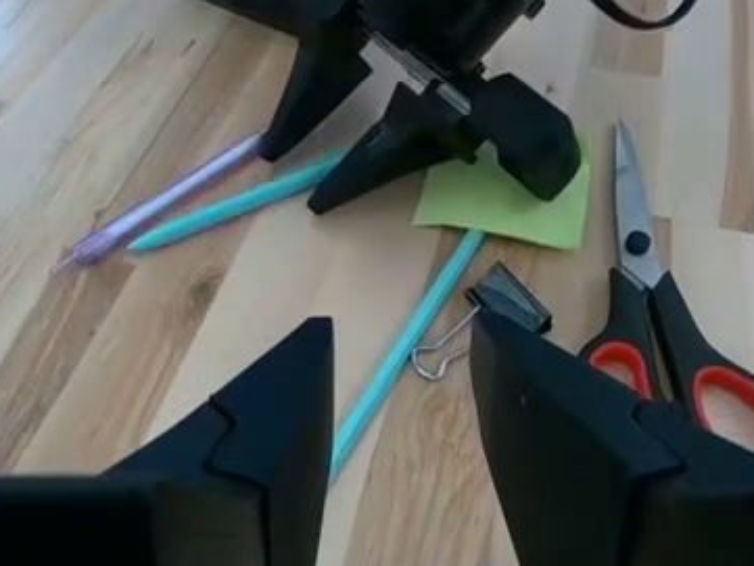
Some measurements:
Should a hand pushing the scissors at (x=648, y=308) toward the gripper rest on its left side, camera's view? No.
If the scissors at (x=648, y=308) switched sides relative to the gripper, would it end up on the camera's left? Yes.
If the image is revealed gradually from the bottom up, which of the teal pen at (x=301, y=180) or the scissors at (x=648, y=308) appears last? The teal pen.
